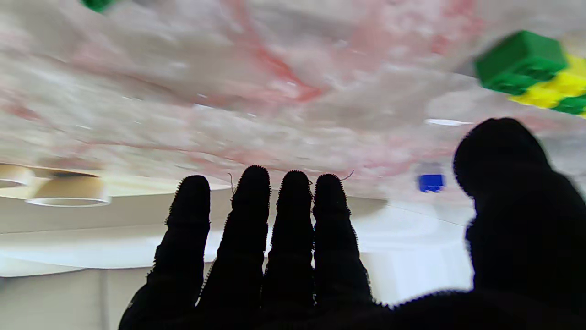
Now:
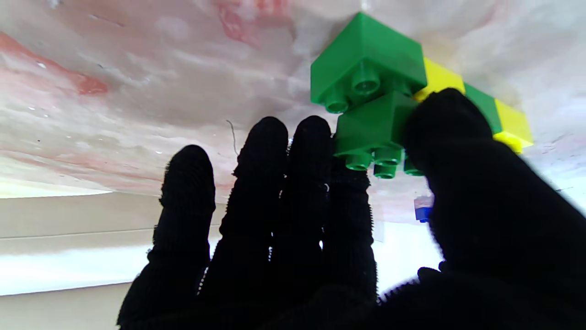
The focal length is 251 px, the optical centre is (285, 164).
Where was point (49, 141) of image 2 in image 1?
[235, 141]
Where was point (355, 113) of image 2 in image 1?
[520, 89]
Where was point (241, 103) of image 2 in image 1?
[407, 95]
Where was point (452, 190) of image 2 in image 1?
on the gripper
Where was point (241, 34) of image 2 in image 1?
[440, 49]
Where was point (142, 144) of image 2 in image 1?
[303, 137]
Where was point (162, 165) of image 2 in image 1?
[303, 155]
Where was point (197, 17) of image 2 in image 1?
[419, 43]
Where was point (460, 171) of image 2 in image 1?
on the gripper
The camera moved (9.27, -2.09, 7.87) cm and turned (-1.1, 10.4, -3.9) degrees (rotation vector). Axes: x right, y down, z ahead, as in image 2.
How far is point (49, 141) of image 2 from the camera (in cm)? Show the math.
Match in image 1: (235, 141)
Lens distortion: small
Corrected for the turn = (235, 141) rotated by (1.1, -10.4, 3.9) degrees = (187, 130)
Parallax in x = 187 - 49 = 138 px
Pixels from centre = 187 - 285 = -98 px
Depth = (focal length · move right - pixels from centre · move ahead) / parallax = (251 · 9.27 - (-98) · 7.87) / 138 = (2326.77 - (-771.26)) / 138 = 3098.03 / 138 = 22.4 cm
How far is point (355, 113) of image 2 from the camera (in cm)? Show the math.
Match in image 1: (520, 89)
Lens distortion: small
Corrected for the turn = (520, 89) rotated by (1.1, -10.4, 3.9) degrees = (451, 107)
Parallax in x = 451 - 355 = 96 px
Pixels from centre = 451 - 285 = 166 px
Depth = (focal length · move right - pixels from centre · move ahead) / parallax = (251 · 9.27 - 166 · 7.87) / 96 = (2326.77 - 1306.42) / 96 = 1020.35 / 96 = 10.6 cm
